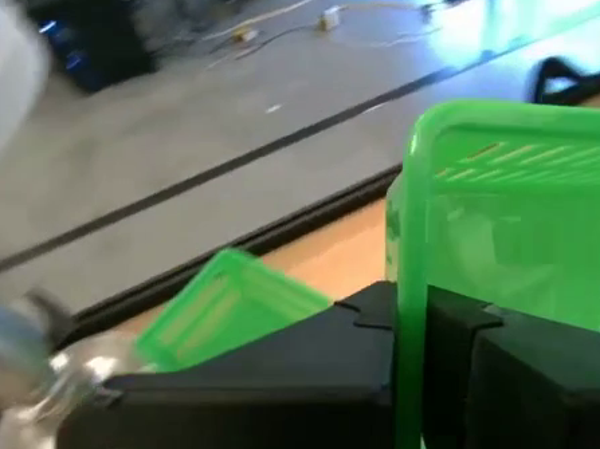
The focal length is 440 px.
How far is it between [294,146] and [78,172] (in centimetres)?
103.3

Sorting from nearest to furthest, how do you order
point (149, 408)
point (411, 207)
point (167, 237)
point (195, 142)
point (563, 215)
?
point (149, 408)
point (411, 207)
point (563, 215)
point (167, 237)
point (195, 142)

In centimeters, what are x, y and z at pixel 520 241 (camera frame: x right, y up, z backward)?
(8.7, -0.7, -16.1)

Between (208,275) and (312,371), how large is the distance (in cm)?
36.8

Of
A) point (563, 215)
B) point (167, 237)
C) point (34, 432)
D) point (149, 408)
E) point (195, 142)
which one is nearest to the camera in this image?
point (149, 408)

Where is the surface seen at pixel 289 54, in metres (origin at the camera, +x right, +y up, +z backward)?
(-0.056, 1.012, -2.617)

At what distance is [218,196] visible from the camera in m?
1.899

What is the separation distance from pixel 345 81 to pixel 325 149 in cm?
56.0

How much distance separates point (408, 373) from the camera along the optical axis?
3.08 inches

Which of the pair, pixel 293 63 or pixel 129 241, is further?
pixel 293 63

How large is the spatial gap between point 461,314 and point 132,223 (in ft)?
6.397

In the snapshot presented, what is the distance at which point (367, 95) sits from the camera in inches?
86.66

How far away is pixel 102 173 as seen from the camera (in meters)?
2.143

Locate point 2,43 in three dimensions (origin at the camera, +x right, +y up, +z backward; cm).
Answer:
(-11.1, 6.8, -17.8)

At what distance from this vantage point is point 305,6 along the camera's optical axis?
3.001 metres

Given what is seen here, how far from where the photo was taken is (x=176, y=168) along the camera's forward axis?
207.5 cm

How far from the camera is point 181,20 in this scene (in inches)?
122.31

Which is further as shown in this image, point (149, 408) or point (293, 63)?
point (293, 63)

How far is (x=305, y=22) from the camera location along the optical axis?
2.846 meters

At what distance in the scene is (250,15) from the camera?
9.938 ft

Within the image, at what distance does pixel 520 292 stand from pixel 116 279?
5.612 ft

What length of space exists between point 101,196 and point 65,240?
0.250 m
